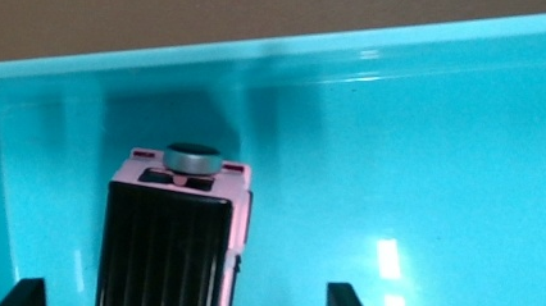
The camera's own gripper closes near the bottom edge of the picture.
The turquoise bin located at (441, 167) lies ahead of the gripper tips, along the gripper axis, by 1.6 in.
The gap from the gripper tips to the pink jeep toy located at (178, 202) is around 1.3 in.
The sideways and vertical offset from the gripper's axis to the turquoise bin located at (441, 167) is 4.0 in to the right and 1.3 in up.
